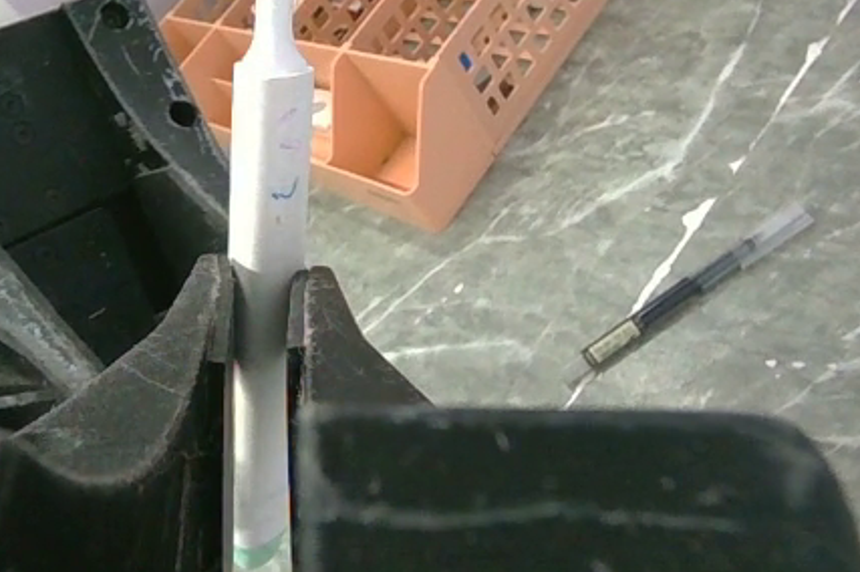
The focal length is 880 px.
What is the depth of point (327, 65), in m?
0.596
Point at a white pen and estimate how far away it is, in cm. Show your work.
Position in the image: (274, 73)
Edge pixels: (228, 247), (304, 250)
Size in pixels = sqrt((304 - 228)**2 + (250 - 247)**2) = 76 px
Actual size ~ 1.2 cm
Distance from the camera = focal length * actual size / size in pixels = 880 * 1.2 / 76 = 13.9 cm
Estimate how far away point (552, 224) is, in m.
0.507
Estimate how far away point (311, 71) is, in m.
0.137
